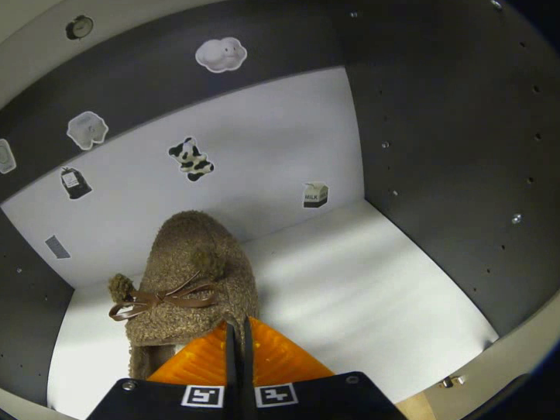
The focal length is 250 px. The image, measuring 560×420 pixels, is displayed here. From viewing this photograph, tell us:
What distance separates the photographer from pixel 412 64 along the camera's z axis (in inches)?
5.71

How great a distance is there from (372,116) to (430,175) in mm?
100

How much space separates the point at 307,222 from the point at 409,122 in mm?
207

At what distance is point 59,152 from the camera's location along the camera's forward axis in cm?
18.5

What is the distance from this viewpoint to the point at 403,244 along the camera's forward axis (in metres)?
0.277

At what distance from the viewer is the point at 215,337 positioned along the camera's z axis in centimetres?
11.2

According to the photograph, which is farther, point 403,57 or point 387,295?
point 387,295

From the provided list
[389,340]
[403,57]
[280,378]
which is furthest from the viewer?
[389,340]

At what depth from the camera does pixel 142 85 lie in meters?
0.185

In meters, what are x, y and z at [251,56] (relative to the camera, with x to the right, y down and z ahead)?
(-0.021, -0.174, 0.204)

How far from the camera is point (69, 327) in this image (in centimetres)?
22.9

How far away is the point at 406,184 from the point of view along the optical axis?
0.807 ft

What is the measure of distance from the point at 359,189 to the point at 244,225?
0.580ft

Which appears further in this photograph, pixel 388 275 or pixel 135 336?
pixel 388 275

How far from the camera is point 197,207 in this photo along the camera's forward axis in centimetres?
28.4

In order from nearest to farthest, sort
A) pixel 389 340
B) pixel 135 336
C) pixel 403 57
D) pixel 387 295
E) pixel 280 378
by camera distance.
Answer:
pixel 280 378 < pixel 135 336 < pixel 403 57 < pixel 389 340 < pixel 387 295

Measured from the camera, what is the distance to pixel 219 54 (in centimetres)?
19.3

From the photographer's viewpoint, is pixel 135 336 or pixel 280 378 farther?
pixel 135 336

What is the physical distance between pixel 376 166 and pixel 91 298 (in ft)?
1.545

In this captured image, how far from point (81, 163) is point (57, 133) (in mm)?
52

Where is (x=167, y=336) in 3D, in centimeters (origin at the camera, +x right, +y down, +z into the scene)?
(-6.1, 8.6, 11.6)

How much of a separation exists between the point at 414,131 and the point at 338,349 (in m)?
0.235

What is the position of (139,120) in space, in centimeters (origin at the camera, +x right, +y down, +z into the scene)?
(-13.8, -10.4, 20.5)
